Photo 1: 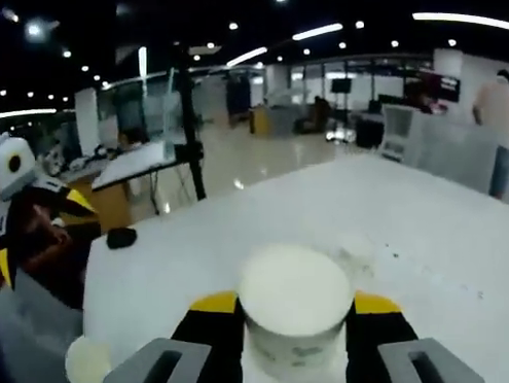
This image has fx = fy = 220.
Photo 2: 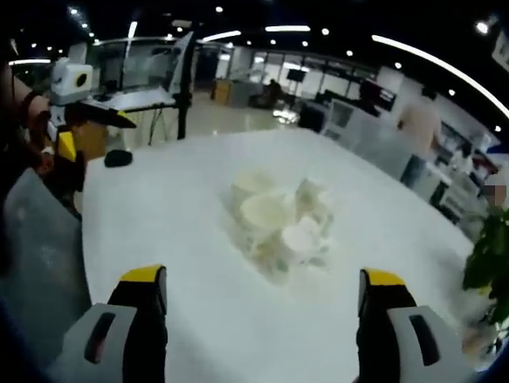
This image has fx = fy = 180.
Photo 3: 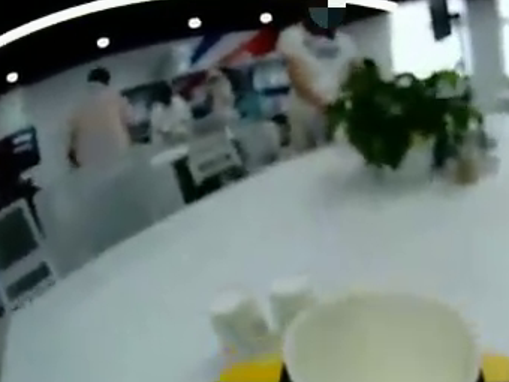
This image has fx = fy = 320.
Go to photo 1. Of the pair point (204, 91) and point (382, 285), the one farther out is point (204, 91).
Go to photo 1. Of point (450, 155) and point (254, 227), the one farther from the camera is point (450, 155).
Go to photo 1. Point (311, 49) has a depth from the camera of 205 in.
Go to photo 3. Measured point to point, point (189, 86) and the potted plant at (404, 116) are 194 in apart.
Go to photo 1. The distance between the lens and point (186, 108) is 26 in.
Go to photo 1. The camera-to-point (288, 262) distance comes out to 4 in.
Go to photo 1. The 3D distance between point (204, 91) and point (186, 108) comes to 236 in.
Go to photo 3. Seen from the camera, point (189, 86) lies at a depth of 199 in.
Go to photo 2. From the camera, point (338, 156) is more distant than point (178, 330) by 27 in.
